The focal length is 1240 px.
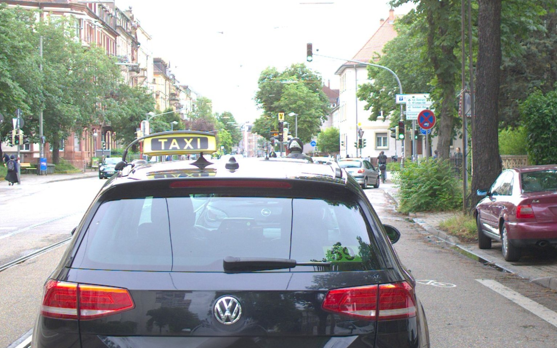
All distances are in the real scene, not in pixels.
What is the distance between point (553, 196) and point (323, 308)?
13.7 meters

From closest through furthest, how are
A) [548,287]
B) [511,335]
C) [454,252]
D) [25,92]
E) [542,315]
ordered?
[511,335] < [542,315] < [548,287] < [454,252] < [25,92]

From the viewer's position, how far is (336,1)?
58356 mm

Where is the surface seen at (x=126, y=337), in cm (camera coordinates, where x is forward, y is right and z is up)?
(489, -60, -64)

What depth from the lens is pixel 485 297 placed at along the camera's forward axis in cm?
1395

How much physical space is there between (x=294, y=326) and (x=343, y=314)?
201 millimetres

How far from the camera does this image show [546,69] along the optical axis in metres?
41.9

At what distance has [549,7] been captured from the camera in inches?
1412

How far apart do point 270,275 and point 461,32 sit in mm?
28170

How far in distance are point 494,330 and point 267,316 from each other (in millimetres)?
6707

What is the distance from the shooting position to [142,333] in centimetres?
480

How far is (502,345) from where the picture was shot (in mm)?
10262

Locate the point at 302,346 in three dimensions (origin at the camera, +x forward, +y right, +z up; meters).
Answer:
(4.91, 0.09, -0.67)

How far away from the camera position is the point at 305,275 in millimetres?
4903

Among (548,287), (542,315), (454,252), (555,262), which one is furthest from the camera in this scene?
(454,252)

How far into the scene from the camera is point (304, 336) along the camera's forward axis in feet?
15.8

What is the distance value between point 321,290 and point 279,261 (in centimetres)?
20

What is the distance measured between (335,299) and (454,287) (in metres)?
10.1

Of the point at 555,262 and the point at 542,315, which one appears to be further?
the point at 555,262

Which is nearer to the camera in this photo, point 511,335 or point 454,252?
point 511,335

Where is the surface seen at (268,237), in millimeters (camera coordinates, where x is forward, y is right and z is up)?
(4905, -40, -249)

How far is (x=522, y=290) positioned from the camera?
48.9 feet
